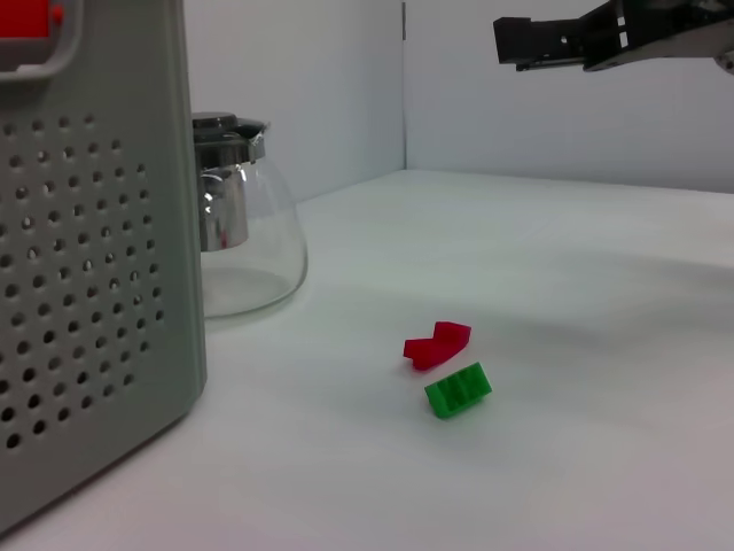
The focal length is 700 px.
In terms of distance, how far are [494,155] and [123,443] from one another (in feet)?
2.27

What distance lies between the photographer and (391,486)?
278 millimetres

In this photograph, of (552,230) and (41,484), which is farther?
(552,230)

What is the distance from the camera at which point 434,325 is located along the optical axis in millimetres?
430

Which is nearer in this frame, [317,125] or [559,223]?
[559,223]

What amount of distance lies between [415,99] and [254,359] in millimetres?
608

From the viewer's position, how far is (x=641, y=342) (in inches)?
15.65

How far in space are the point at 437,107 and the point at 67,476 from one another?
2.413 feet

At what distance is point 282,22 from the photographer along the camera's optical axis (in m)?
0.70

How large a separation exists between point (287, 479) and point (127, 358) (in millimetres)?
80

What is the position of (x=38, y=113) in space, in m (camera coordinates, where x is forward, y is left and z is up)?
(0.232, 0.105, 0.055)

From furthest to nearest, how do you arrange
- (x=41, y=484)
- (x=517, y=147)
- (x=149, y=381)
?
(x=517, y=147) → (x=149, y=381) → (x=41, y=484)

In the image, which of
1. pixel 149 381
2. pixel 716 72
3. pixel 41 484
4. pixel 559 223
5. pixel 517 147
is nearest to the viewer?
pixel 41 484

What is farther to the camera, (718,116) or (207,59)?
(718,116)

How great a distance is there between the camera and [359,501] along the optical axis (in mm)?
270

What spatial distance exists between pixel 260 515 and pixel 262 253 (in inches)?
8.92

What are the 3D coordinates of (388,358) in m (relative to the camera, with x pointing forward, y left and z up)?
(0.388, -0.016, -0.044)

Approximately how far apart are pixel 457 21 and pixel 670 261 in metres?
0.46

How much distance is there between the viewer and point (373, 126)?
869 mm

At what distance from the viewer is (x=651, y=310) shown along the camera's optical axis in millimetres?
442

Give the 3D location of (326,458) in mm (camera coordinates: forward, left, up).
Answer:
(298, 14, -76)

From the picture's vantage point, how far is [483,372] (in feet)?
1.12

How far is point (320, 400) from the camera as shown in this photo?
0.35 m
